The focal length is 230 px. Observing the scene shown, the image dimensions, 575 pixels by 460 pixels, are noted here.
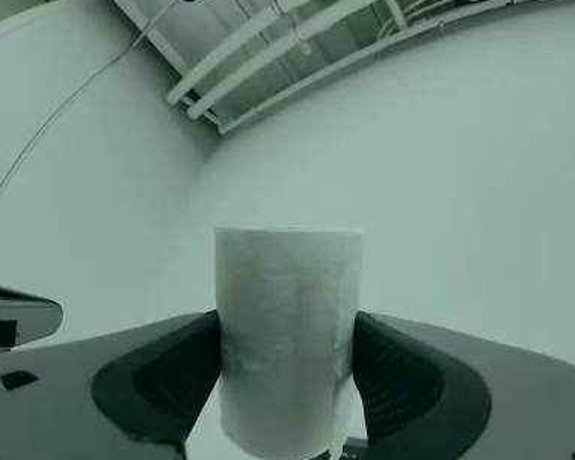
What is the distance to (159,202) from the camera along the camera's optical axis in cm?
120.0

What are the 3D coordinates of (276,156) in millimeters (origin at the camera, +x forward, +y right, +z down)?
(950, -46, -319)

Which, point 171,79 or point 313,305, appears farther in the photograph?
point 171,79

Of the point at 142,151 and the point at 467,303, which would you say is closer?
the point at 467,303

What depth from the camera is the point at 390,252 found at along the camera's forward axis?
0.44 m

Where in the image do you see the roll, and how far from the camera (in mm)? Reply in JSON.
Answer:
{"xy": [290, 331], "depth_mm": 84}

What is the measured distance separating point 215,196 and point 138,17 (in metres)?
1.33

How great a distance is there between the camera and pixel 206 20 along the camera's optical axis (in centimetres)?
110.3

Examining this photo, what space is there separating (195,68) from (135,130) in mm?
511

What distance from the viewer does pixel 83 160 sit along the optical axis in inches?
33.55

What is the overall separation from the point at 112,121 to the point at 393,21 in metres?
1.57

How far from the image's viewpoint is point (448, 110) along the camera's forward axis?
0.53m

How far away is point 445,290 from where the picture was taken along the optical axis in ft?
1.10

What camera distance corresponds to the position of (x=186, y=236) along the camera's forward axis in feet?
3.37

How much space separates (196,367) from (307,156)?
0.81 meters

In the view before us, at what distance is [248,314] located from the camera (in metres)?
0.09

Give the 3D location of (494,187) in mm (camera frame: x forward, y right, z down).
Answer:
(359, 416, -75)

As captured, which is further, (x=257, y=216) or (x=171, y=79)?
(x=171, y=79)
